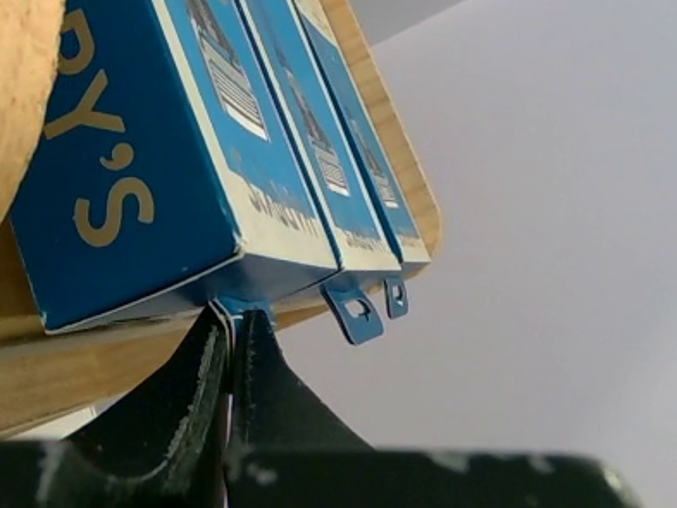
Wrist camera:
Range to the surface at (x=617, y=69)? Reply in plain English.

I'd estimate 70.4 cm.

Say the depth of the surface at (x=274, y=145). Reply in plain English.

Roughly 17.7 cm.

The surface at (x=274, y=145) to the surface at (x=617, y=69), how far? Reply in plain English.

approx 62.3 cm

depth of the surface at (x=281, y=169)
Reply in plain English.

Estimated at 17.3 cm.

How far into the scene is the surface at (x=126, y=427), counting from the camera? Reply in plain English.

Maybe 7.9 cm.

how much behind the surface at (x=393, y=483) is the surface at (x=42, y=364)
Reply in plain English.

39.5 cm, approximately.

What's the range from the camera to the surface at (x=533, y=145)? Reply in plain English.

About 72.2 cm from the camera.

